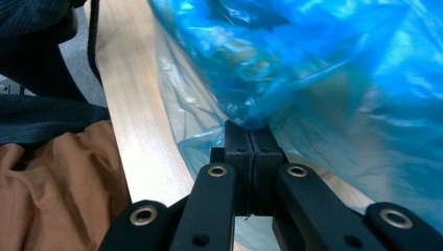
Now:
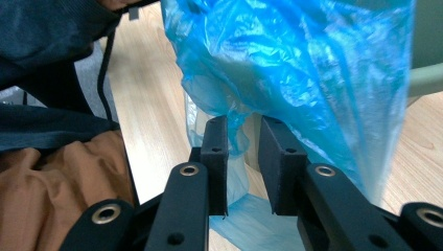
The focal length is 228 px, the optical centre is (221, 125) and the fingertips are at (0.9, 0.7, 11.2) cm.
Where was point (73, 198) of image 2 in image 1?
[60, 199]
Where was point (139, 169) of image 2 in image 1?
[132, 167]
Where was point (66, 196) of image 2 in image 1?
[52, 197]
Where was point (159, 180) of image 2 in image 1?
[154, 179]
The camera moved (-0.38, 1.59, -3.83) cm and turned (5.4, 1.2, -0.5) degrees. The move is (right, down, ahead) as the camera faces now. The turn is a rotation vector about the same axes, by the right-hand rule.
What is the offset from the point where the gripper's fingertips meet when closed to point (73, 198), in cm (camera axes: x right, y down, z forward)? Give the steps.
Match in image 1: (60, 199)
Lens distortion: small
With the camera's turn undone = (60, 199) rotated by (-5.4, -1.2, 0.5) degrees = (46, 223)
Disparity in x = 46 - 73 = -27 px
Pixels from centre = 46 - 221 = -175 px
Depth = (focal length * move right - pixels from centre * move ahead) / disparity = (228 * (-0.38) - (-175) * (-3.83)) / (-27) = (-86.64 - 670.25) / (-27) = -756.89 / (-27) = 28.0 cm
Right of the camera: about -18.3 cm
Down from the camera: about 9.1 cm
From the fingertips = (right, down, depth) - fingertips = (-18.3, 9.1, 28.0) - (0.9, 0.7, 11.2) = (-19.2, 8.4, 16.8) cm
Would the fingertips close on that exact spot? no
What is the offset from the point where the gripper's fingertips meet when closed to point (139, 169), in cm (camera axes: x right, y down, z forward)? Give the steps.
Match in image 1: (132, 167)
Lens distortion: small
With the camera's turn undone = (132, 167) rotated by (-5.4, -1.2, 0.5) degrees = (124, 189)
Disparity in y = 189 - 169 = 20 px
Pixels from centre = 189 - 125 = 64 px
Depth = (focal length * move down - pixels from centre * move ahead) / disparity = (228 * 1.59 - 64 * (-3.83)) / 20 = (362.52 - (-245.12)) / 20 = 607.64 / 20 = 30.4 cm
Right of the camera = (x - centre x) * depth / focal length = (139 - 221) * 30.4 / 228 = -10.9 cm
Down from the camera = (y - centre y) * depth / focal length = (169 - 125) * 30.4 / 228 = 5.9 cm
From the fingertips = (right, down, depth) - fingertips = (-10.9, 5.9, 30.4) - (0.9, 0.7, 11.2) = (-11.8, 5.2, 19.2) cm
Would the fingertips close on that exact spot? no
